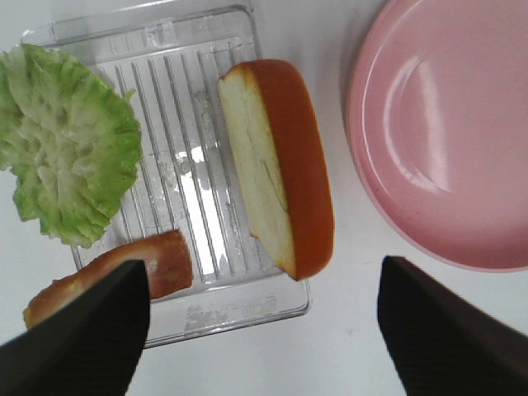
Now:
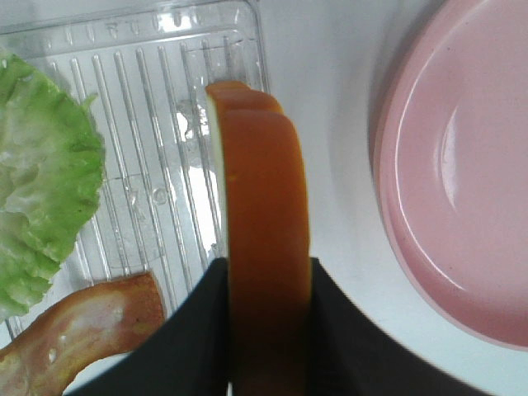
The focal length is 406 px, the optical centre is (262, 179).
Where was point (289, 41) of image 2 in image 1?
[277, 43]
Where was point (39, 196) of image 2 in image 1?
[93, 167]
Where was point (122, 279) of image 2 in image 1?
[156, 236]
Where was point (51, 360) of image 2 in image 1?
hidden
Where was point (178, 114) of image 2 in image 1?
[196, 101]
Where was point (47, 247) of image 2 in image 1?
[99, 207]
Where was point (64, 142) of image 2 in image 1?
[111, 126]
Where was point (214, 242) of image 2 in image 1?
[228, 201]
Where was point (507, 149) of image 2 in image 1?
[451, 115]
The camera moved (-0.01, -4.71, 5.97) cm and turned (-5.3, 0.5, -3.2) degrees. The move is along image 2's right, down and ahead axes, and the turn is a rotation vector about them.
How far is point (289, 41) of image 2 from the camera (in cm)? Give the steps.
Match in image 1: (277, 43)
Lens distortion: small
With the camera's turn undone = (277, 43) rotated by (5.3, -0.5, 3.2) degrees = (283, 1)
Shift in y = 1 - 41 = -40 px
Pixels from centre = 1 - 179 = -178 px
Depth = (focal length · move down - pixels from centre · move ahead) / shift = (406 · (-4.71) - (-178) · 5.97) / (-40) = (-1912.26 - (-1062.66)) / (-40) = -849.6 / (-40) = 21.2 cm
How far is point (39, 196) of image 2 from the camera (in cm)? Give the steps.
Match in image 1: (93, 167)
Lens distortion: small
With the camera's turn undone = (93, 167) rotated by (5.3, -0.5, 3.2) degrees = (89, 119)
Shift in y = 119 - 196 = -77 px
Pixels from centre = 119 - 179 = -60 px
Depth = (focal length · move down - pixels from centre · move ahead) / shift = (406 · (-4.71) - (-60) · 5.97) / (-77) = (-1912.26 - (-358.2)) / (-77) = -1554.06 / (-77) = 20.2 cm
